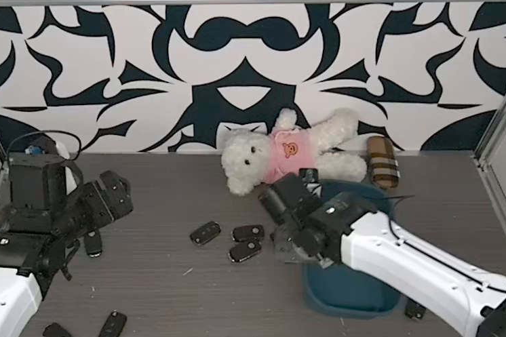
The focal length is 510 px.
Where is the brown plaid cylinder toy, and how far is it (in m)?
(384, 168), 1.164 m
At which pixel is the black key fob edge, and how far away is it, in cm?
(240, 234), 106.5 cm
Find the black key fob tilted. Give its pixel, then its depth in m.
(203, 233), 1.062 m
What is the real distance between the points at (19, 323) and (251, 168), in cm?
67.3
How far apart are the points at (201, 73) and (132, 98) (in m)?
0.165
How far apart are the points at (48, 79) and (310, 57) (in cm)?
56.0
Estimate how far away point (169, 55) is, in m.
1.064
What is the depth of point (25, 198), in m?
0.589
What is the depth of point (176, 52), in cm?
105.9
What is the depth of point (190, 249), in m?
1.060
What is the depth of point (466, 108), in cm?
117.1
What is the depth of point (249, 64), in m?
1.085
